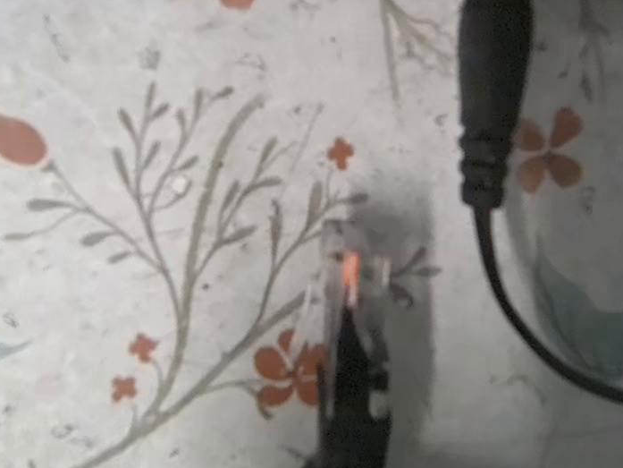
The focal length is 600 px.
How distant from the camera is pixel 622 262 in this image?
95mm

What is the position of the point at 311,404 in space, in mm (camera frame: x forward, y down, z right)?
(97, 24, 0)

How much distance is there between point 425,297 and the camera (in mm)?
93

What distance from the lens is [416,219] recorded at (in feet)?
0.294

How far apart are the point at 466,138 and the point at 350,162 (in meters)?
0.020

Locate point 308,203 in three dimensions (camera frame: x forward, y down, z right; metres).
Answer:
(0.088, -0.005, 0.000)

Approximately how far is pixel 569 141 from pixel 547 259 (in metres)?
0.018

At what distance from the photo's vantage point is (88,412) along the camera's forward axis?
0.094 metres

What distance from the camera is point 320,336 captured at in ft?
0.308

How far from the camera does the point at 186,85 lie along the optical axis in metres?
0.082

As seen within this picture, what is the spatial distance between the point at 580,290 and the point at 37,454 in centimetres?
8.6

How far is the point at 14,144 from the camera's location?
0.271 feet

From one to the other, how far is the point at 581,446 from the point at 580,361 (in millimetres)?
15

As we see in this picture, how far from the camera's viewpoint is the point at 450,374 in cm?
9.8

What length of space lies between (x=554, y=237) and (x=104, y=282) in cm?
6.8

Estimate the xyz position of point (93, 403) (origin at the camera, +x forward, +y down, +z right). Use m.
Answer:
(0.094, 0.023, -0.032)

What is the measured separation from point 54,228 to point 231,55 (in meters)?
0.033

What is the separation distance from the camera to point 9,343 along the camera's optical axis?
90 mm
